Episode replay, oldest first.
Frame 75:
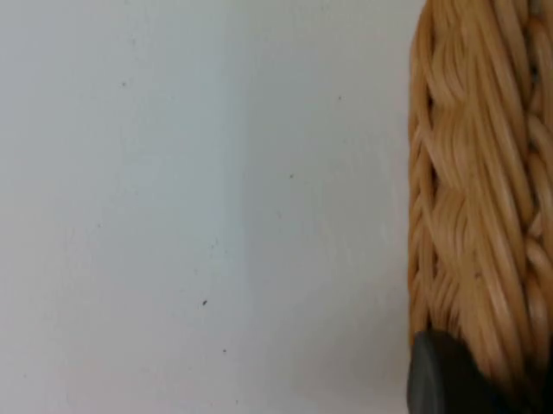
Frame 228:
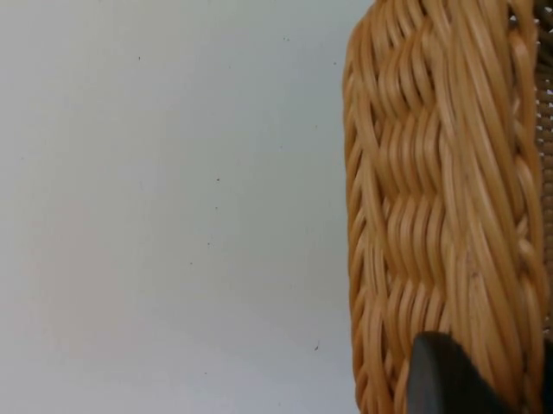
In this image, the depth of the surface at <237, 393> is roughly 271mm.
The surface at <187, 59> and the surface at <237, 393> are 173mm apart.
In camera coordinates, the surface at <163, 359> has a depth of 255mm.
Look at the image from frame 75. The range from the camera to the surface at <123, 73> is 132mm.
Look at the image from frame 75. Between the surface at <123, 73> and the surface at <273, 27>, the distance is 40mm.
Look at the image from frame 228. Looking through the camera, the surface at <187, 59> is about 273mm away.
